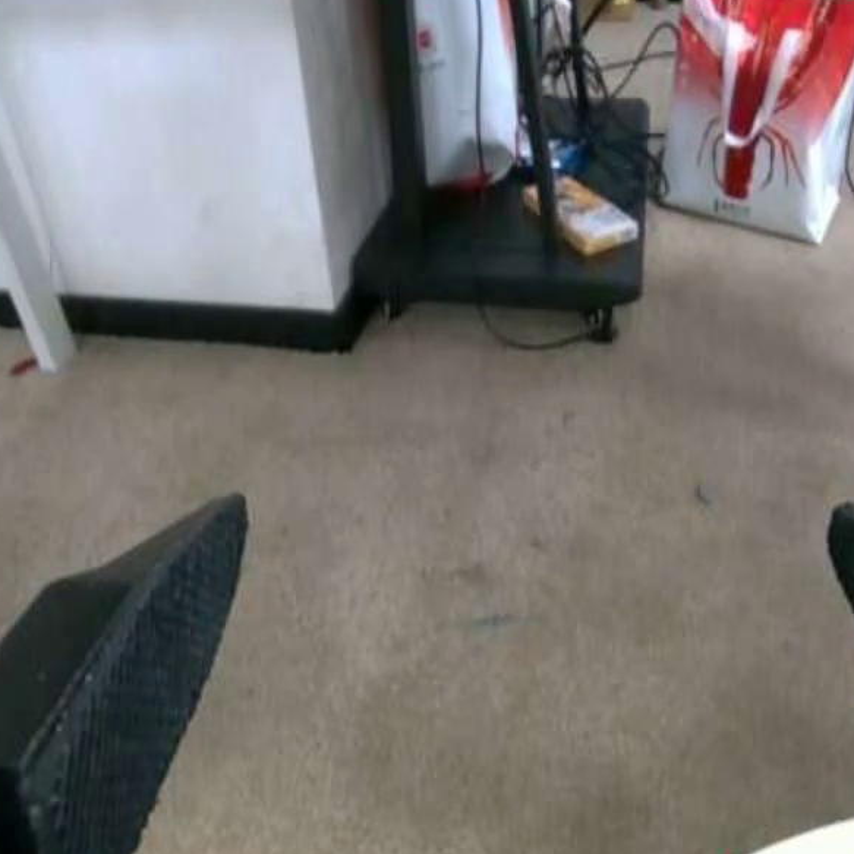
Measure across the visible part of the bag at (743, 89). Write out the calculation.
Physical size ≈ 27.3 cm
Edge pixels: (675, 78), (853, 107)
Size in the image = √((853 − 675)² + (107 − 78)²) = 180 px
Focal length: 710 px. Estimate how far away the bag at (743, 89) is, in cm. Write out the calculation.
Depth = focal length × physical size ÷ size in the image = 710 × 27.3 ÷ 180 = 107.7 cm
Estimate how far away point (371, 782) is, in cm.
57.1
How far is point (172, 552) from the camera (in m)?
0.093
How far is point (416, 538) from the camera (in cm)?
75.4
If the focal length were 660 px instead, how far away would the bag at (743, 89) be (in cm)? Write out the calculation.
Depth = focal length × physical size ÷ size in the image = 660 × 27.3 ÷ 180 = 100.1 cm
